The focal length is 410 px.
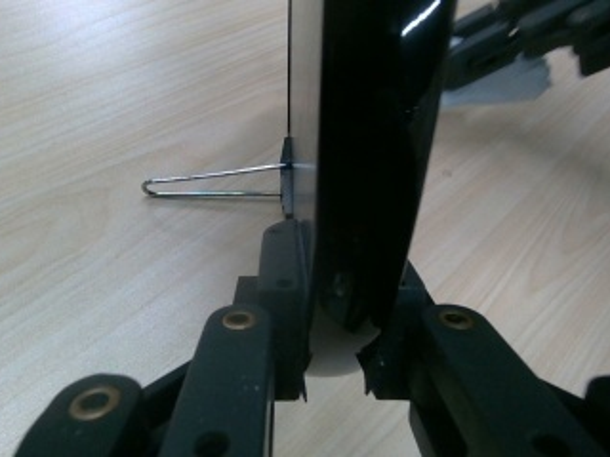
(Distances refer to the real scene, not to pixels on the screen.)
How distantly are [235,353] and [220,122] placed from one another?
0.195m

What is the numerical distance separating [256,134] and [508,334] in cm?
17.4

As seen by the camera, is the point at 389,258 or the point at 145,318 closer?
the point at 389,258

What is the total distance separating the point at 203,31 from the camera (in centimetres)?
27.2

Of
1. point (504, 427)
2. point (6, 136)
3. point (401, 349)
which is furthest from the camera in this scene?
point (6, 136)

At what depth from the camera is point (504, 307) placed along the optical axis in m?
0.224

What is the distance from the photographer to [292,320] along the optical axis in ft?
0.259

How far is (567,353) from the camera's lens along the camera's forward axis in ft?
0.723

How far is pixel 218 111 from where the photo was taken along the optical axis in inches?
9.52

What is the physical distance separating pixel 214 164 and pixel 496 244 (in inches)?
6.58

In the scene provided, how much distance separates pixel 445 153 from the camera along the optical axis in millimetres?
270

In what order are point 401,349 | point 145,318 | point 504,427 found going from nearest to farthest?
point 504,427, point 401,349, point 145,318

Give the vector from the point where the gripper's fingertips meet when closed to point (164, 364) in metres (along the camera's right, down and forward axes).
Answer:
(-0.063, 0.051, 0.056)

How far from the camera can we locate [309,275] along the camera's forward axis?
6.8cm

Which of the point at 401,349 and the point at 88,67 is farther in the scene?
the point at 88,67

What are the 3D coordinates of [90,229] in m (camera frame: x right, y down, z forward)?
(-0.101, 0.000, 0.188)

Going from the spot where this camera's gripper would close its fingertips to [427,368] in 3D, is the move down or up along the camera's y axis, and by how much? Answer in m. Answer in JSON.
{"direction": "down", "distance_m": 0.017}

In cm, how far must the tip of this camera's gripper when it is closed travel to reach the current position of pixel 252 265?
9.3

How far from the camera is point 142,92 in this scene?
235 mm

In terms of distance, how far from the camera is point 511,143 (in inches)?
11.45

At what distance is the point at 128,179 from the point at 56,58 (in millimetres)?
97

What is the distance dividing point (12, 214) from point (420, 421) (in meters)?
0.195

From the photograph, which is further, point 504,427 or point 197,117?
point 197,117

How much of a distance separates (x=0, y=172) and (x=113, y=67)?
0.295ft

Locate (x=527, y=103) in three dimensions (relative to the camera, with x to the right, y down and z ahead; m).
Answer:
(0.166, -0.094, 0.317)

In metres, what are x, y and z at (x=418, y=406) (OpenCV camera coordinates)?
(0.020, 0.032, 0.076)

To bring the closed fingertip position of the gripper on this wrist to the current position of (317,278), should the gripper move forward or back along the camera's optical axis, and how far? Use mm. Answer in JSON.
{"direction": "back", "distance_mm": 48}
